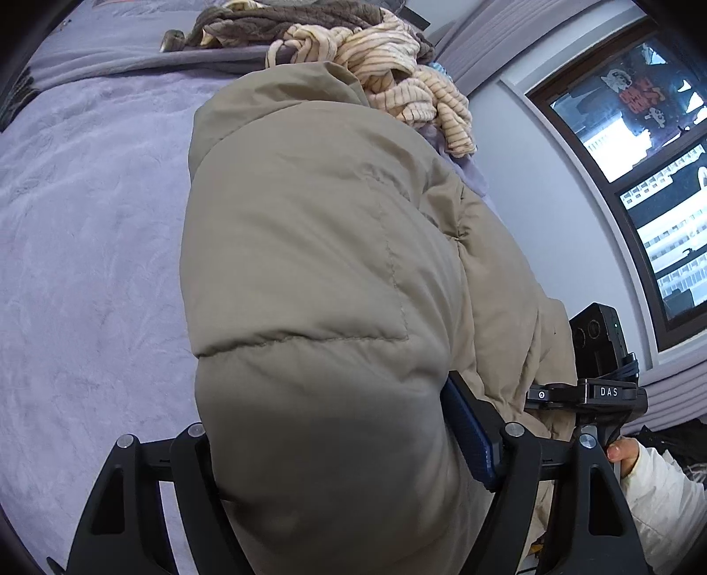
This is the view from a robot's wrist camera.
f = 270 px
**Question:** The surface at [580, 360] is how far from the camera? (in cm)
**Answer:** roughly 19 cm

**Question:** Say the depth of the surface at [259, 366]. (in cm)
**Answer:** roughly 7 cm

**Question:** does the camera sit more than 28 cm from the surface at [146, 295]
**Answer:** no

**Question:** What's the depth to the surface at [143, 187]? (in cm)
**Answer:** roughly 22 cm

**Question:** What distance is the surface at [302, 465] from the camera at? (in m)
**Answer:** roughly 0.07 m

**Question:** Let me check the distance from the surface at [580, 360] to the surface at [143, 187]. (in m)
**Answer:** roughly 0.49 m

